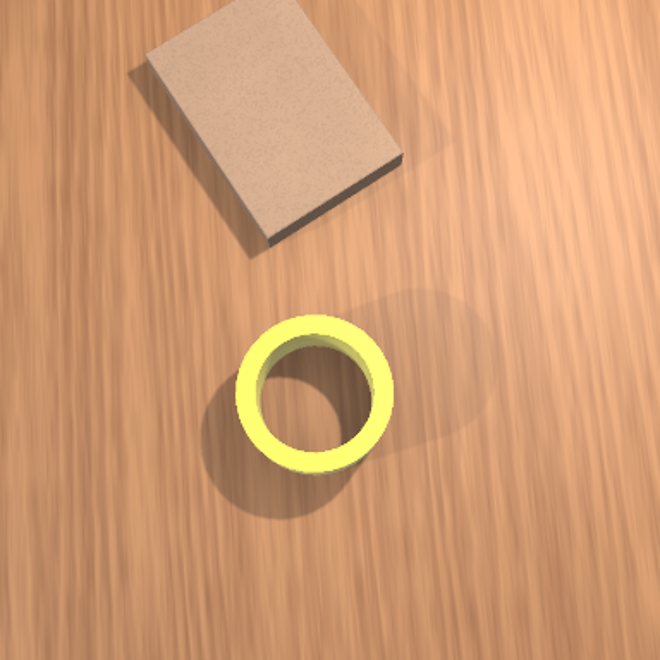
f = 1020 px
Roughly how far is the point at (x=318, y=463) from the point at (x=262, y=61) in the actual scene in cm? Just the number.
28.3

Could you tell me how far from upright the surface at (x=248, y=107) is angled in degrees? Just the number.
90

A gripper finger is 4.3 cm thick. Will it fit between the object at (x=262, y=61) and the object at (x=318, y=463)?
Yes

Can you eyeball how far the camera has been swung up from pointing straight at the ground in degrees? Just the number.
10

